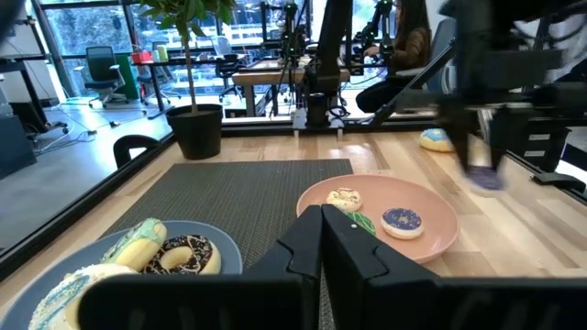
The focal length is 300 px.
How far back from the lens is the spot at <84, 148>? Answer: 292.3 centimeters
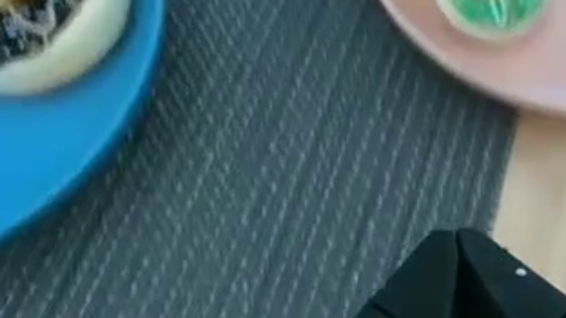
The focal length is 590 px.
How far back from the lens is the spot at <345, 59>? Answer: 23.8 centimeters
